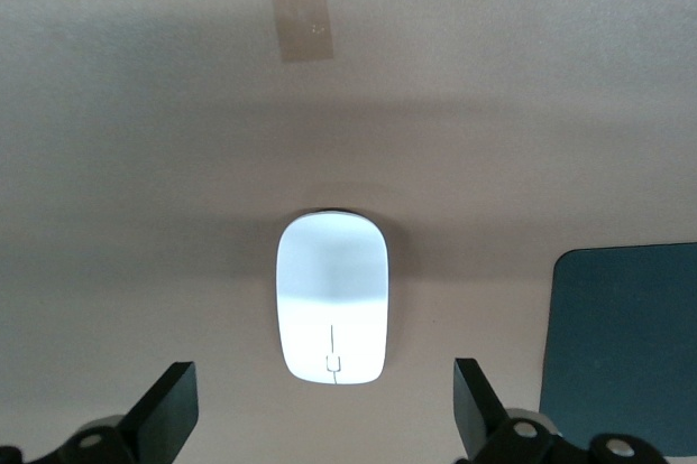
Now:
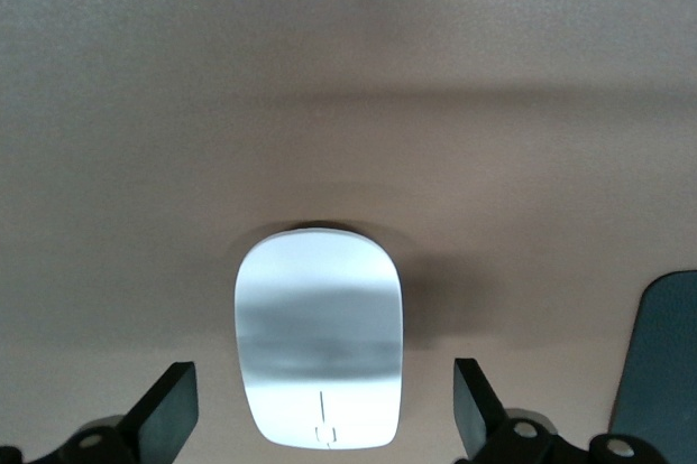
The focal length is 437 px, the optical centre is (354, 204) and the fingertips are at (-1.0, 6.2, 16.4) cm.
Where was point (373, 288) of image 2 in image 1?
[369, 254]
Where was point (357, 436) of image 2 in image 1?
[355, 367]
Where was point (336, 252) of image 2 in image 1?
[345, 227]
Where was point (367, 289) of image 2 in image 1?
[365, 254]
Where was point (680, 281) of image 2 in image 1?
[580, 256]
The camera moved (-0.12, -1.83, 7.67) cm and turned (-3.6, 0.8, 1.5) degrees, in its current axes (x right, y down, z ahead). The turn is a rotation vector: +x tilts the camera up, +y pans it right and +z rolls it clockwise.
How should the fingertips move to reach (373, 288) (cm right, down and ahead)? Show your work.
In image 1: (369, 254)
Lens distortion: small
Corrected for the turn = (369, 254) rotated by (3.6, -0.8, -1.5) degrees = (364, 226)
Shift in y = 226 - 288 = -62 px
Pixels from centre = 226 - 204 = 22 px
Depth = (focal length * move down - pixels from centre * move ahead) / shift = (437 * (-1.83) - 22 * 7.67) / (-62) = (-799.71 - 168.74) / (-62) = -968.45 / (-62) = 15.6 cm
Right of the camera = (x - centre x) * depth / focal length = (373 - 354) * 15.6 / 437 = 0.7 cm
Down from the camera = (y - centre y) * depth / focal length = (288 - 204) * 15.6 / 437 = 3.0 cm
From the fingertips = (right, down, depth) - fingertips = (0.7, 3.0, 15.6) - (-1.0, 6.2, 16.4) = (1.7, -3.2, -0.8) cm
Between the fingers? no
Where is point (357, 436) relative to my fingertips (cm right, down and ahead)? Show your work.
In image 1: (355, 367)
Lens distortion: small
Corrected for the turn = (355, 367) rotated by (3.6, -0.8, -1.5) degrees = (353, 336)
Shift in y = 336 - 436 = -100 px
Pixels from centre = 336 - 204 = 132 px
Depth = (focal length * move down - pixels from centre * move ahead) / shift = (437 * (-1.83) - 132 * 7.67) / (-100) = (-799.71 - 1012.44) / (-100) = -1812.15 / (-100) = 18.1 cm
Right of the camera = (x - centre x) * depth / focal length = (357 - 354) * 18.1 / 437 = 0.1 cm
Down from the camera = (y - centre y) * depth / focal length = (436 - 204) * 18.1 / 437 = 9.6 cm
From the fingertips = (right, down, depth) - fingertips = (0.1, 9.6, 18.1) - (-1.0, 6.2, 16.4) = (1.1, 3.4, 1.7) cm
Between the fingers? no
